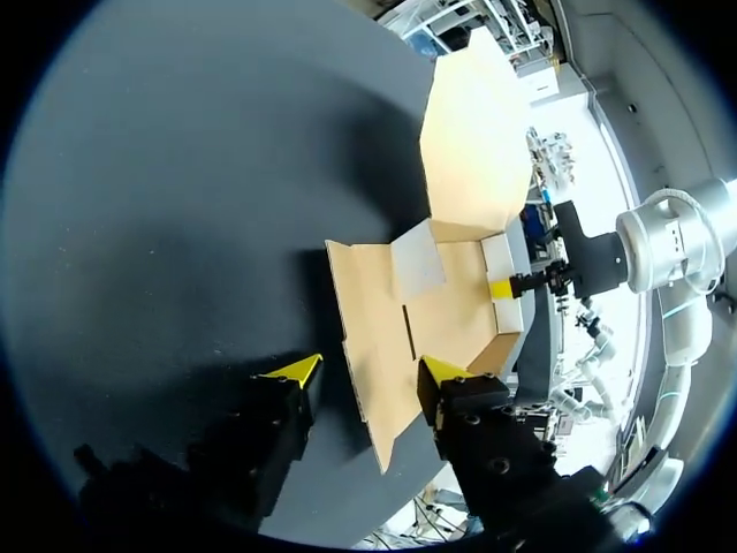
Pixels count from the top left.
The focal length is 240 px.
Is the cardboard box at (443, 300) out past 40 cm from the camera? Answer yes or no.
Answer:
no
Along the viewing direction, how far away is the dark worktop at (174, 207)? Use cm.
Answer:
8.3 cm
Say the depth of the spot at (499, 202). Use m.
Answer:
0.223 m
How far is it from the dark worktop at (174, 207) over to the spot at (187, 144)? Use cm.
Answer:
3.7 cm
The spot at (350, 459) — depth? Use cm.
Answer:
12.2 cm
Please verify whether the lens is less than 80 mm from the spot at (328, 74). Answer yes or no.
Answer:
no
